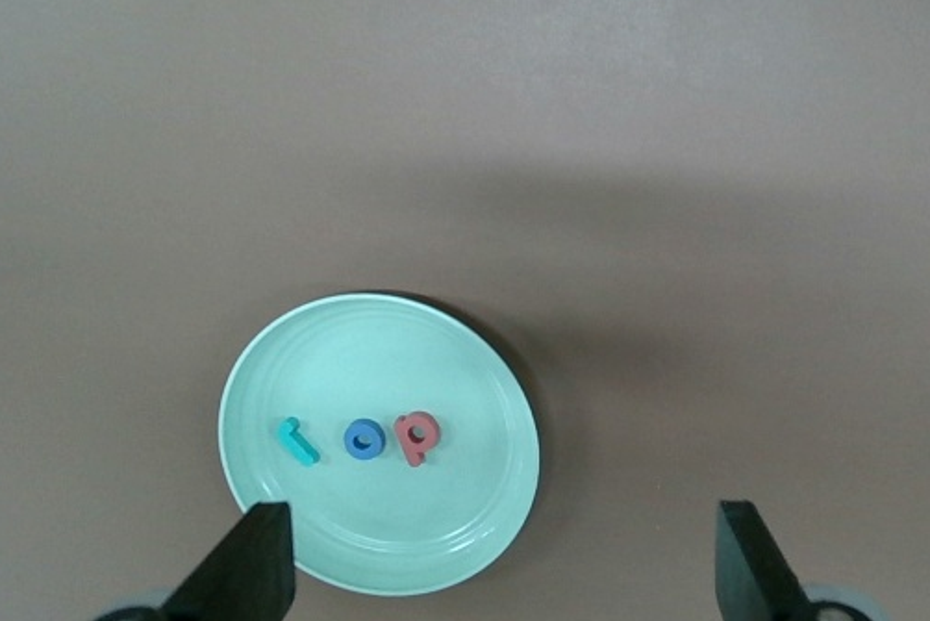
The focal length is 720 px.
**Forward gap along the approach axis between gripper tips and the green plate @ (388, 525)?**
288 millimetres

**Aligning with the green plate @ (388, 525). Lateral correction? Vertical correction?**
left: 97 millimetres; down: 145 millimetres

